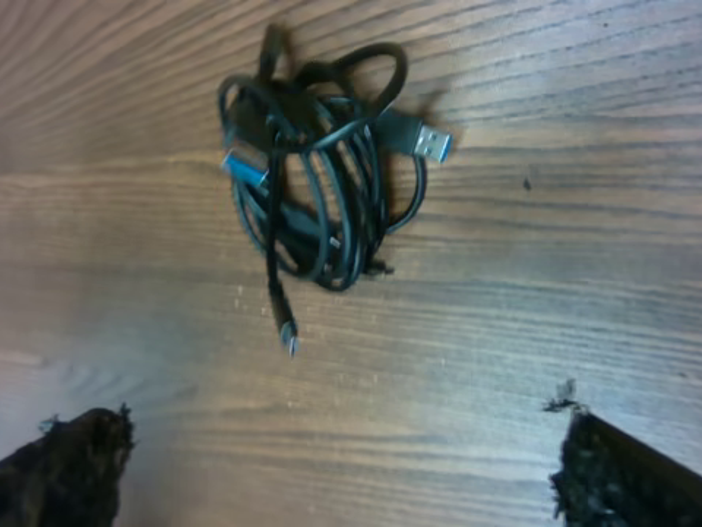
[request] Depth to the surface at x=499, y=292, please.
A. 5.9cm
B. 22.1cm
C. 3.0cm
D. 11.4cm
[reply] B. 22.1cm
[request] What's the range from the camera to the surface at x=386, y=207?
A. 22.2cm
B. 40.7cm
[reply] A. 22.2cm
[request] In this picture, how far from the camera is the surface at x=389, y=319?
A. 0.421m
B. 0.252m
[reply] B. 0.252m
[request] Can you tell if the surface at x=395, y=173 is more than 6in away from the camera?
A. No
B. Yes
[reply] B. Yes
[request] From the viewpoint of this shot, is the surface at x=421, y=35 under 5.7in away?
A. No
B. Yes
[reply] A. No
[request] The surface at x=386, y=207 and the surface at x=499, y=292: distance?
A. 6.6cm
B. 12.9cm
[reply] A. 6.6cm
